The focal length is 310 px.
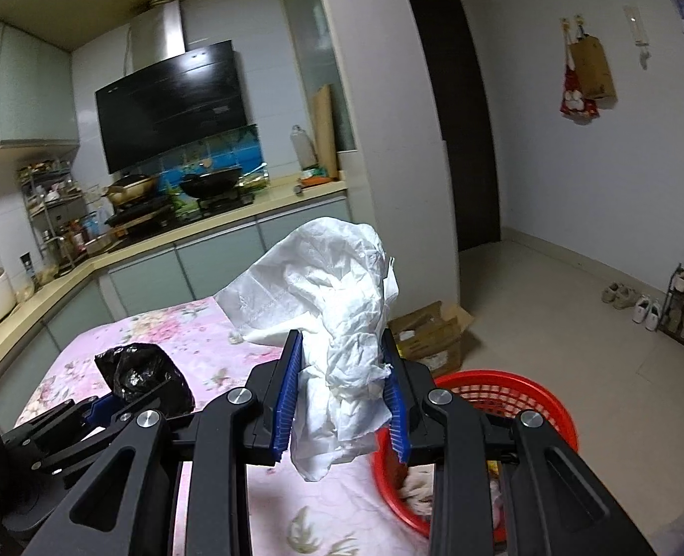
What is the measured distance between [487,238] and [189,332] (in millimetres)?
2278

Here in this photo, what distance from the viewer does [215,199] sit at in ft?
4.41

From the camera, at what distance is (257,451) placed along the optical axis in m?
0.06

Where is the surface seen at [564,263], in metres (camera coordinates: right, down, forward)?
(1.495, -0.083, 1.657)

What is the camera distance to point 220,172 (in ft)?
3.96

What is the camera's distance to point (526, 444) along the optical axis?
2.13 inches

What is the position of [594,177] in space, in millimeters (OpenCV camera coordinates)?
(1455, -553, 1238)

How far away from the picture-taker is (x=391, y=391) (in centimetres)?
8.3

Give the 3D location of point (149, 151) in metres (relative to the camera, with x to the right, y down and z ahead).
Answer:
(-1.018, -0.658, 1.287)

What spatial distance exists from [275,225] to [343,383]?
3.801 feet

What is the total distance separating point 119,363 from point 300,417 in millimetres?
129

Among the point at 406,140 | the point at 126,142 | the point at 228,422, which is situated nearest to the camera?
the point at 228,422

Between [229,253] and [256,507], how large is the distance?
108.6cm

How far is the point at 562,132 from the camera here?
132.5cm

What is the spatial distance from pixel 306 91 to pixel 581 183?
170.3 cm

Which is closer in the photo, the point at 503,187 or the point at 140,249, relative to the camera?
the point at 140,249

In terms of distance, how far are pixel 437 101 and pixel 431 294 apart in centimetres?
140.2

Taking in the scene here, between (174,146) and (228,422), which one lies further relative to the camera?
(174,146)

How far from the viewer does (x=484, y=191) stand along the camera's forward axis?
2076 millimetres

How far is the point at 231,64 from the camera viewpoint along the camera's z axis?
123.1 cm

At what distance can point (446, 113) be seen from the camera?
178.8 cm

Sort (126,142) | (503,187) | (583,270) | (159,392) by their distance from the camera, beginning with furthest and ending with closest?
(503,187), (583,270), (126,142), (159,392)

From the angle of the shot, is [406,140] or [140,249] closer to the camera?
[406,140]
